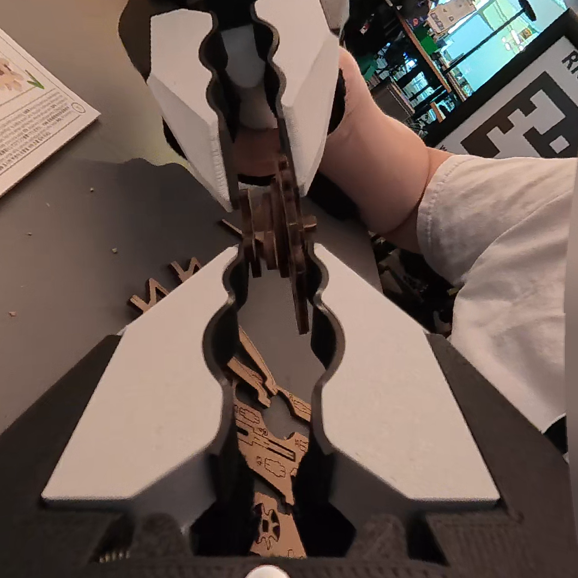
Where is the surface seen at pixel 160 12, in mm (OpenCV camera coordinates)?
(-53, -113, 179)

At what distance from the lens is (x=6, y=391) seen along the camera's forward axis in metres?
0.128

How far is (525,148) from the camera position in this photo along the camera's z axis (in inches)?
27.61

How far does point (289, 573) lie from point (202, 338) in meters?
0.051

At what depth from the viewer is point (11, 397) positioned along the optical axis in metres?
0.128

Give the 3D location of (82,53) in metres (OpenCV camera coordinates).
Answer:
(-0.113, -0.128, 0.238)

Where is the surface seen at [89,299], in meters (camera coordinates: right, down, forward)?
(-0.076, 0.004, 0.165)

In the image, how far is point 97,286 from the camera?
17.1cm

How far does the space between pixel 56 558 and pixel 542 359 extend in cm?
30.3

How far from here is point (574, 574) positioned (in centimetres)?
5.6

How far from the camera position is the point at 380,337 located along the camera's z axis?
9.4 centimetres

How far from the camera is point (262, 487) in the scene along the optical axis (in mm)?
184

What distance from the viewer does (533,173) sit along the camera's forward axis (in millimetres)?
372

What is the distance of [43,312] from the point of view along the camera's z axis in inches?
5.86
